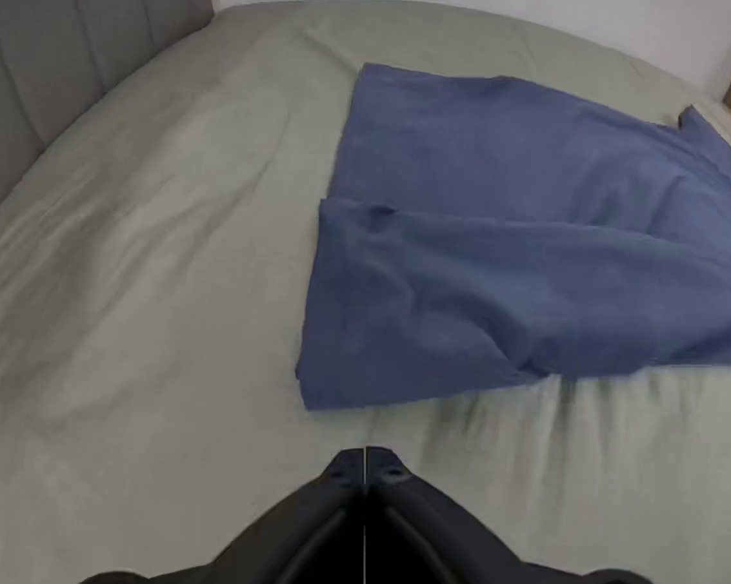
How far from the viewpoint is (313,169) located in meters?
0.269

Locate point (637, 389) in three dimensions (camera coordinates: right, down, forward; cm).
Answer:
(16.0, 5.6, 17.2)

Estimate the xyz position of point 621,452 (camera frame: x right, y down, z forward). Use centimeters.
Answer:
(13.6, 8.5, 15.2)

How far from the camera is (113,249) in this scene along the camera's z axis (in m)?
0.222

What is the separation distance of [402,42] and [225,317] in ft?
1.614

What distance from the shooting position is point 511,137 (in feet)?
1.018

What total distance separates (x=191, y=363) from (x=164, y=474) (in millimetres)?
59

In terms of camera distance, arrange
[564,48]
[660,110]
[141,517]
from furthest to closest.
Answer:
[564,48] → [660,110] → [141,517]

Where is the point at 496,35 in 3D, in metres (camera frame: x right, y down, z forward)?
(0.240, -0.471, 0.541)

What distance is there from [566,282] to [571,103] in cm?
31.8

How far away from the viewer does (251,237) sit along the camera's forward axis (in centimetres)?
22.7

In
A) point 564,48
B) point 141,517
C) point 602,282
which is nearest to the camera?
point 141,517

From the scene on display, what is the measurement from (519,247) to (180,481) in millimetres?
231

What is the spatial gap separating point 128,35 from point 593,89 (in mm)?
730

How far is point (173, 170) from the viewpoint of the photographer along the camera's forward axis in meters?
0.271

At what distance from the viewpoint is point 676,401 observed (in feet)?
0.547

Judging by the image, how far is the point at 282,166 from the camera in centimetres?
27.0

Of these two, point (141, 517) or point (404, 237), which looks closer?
point (141, 517)

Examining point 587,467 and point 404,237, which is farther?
point 404,237

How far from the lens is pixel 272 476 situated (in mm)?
147

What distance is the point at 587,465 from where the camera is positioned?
5.90 inches

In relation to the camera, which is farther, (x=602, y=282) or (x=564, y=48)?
(x=564, y=48)

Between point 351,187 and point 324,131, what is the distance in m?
0.084
